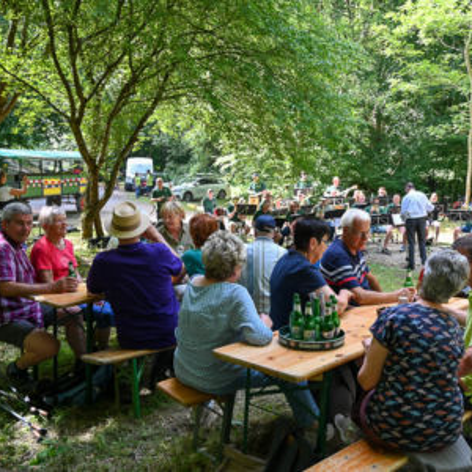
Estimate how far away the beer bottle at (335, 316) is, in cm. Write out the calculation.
Opposite edges: (332, 295), (336, 336)
Physical span ≈ 22.9 cm
Apparent span = sqrt((336 - 332)^2 + (336 - 295)^2) = 41 px
Focal length ≈ 500 px
Depth = focal length * physical span / apparent span = 500 * 22.9 / 41 = 279.3 cm
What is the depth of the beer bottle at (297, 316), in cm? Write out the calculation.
Opposite edges: (296, 293), (296, 339)
Physical span ≈ 25.4 cm
Apparent span = 339 - 293 = 46 px
Depth = focal length * physical span / apparent span = 500 * 25.4 / 46 = 276.1 cm
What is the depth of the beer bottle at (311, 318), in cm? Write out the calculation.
Opposite edges: (310, 294), (310, 341)
Physical span ≈ 25.4 cm
Apparent span = 341 - 294 = 47 px
Depth = focal length * physical span / apparent span = 500 * 25.4 / 47 = 270.2 cm
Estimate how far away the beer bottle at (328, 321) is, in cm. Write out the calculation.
Opposite edges: (323, 297), (325, 339)
Physical span ≈ 23.0 cm
Apparent span = sqrt((325 - 323)^2 + (339 - 297)^2) = 42 px
Depth = focal length * physical span / apparent span = 500 * 23.0 / 42 = 273.8 cm
